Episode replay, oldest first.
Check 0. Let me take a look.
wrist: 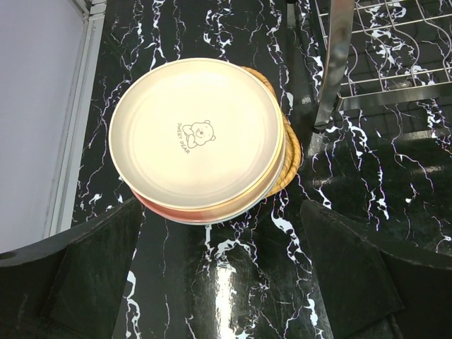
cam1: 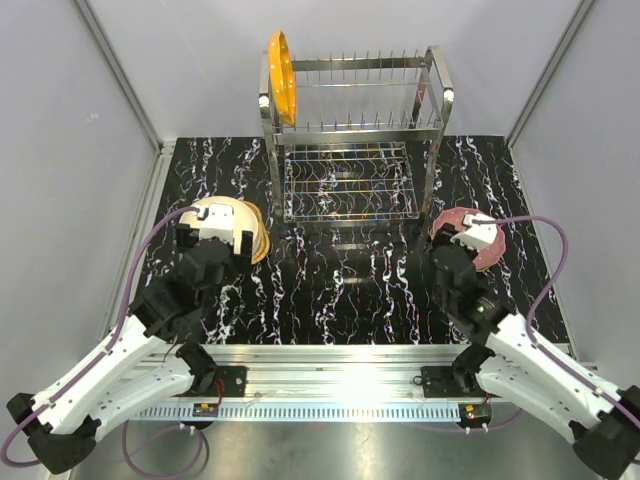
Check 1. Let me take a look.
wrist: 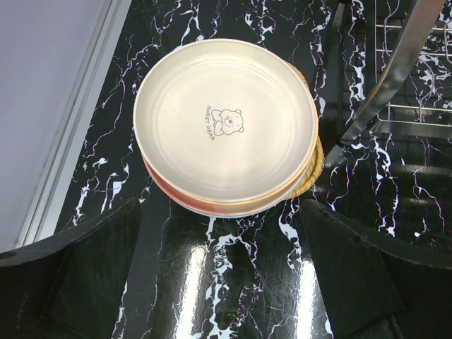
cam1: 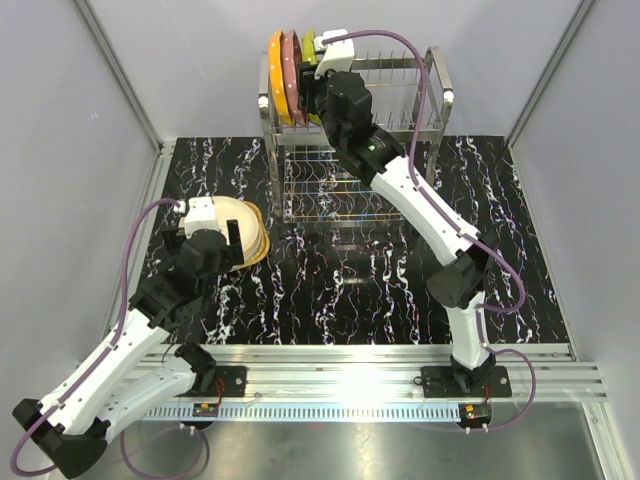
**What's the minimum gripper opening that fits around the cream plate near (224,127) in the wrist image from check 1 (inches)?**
7.8 in

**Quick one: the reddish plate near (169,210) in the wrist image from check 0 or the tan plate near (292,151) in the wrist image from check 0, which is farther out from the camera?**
The tan plate

